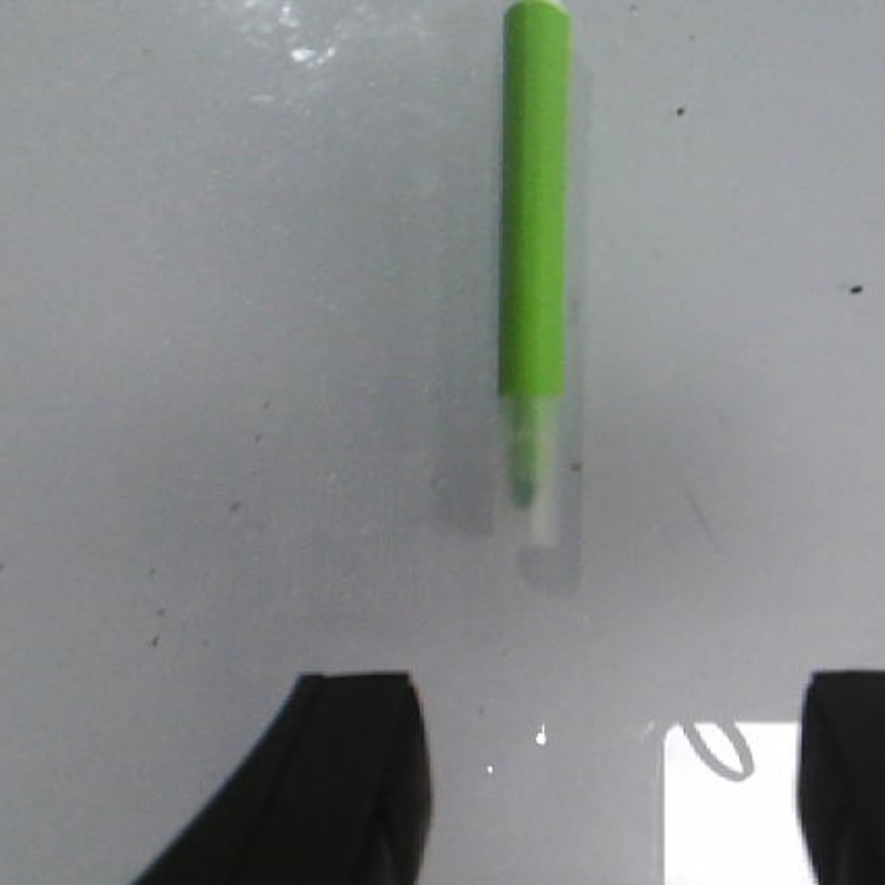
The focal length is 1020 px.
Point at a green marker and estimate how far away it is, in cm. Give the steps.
Pixel: (537, 84)
Endpoints: (501, 252), (563, 253)
Span in pixels = √((563 - 501)² + (253 - 252)²) = 62 px
True span ≈ 1.6 cm
Distance = focal length · true span / span in pixels = 1020 · 1.6 / 62 = 26.3 cm
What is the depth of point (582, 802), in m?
0.25
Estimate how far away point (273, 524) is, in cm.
25.3
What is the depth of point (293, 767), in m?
0.10
